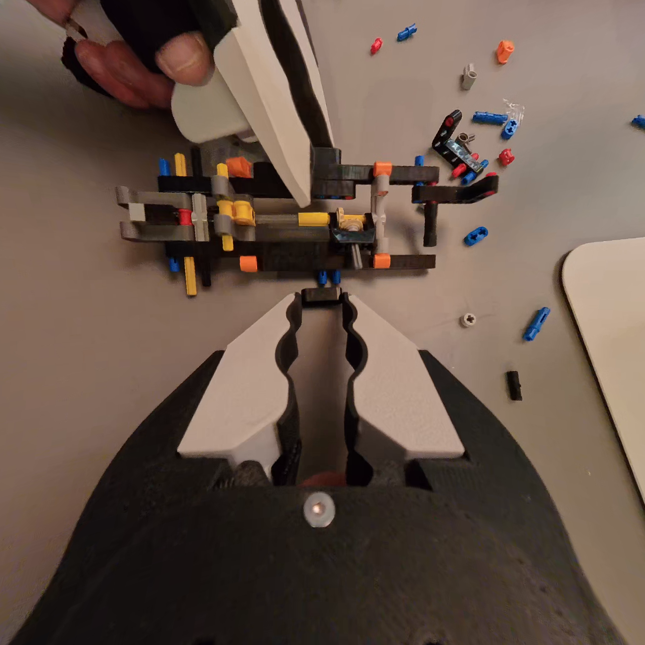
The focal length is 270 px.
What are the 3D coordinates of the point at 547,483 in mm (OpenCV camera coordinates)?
(119, 85, 143)

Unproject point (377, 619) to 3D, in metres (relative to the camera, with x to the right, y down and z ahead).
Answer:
(0.008, 0.042, 0.038)

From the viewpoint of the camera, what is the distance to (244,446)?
0.064 m

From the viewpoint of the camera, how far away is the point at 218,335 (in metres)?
0.148

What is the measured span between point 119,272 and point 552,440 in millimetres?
257

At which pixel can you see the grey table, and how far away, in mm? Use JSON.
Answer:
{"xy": [87, 314], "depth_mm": 144}

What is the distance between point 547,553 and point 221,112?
0.177m

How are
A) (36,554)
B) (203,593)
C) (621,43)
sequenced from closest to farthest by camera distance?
(203,593)
(36,554)
(621,43)

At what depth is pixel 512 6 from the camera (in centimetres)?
23.4

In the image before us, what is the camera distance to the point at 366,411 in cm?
7.3

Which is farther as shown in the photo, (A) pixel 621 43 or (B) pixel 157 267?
(A) pixel 621 43

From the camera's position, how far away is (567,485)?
5.65 inches

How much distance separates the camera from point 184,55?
0.353ft

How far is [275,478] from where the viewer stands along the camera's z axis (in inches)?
5.24

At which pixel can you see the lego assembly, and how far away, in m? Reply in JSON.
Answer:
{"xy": [279, 223], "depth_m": 0.147}

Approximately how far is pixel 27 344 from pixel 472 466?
0.201m

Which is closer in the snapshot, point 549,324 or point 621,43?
point 549,324

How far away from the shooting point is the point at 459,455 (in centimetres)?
6.3

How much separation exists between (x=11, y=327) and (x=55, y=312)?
0.021 m
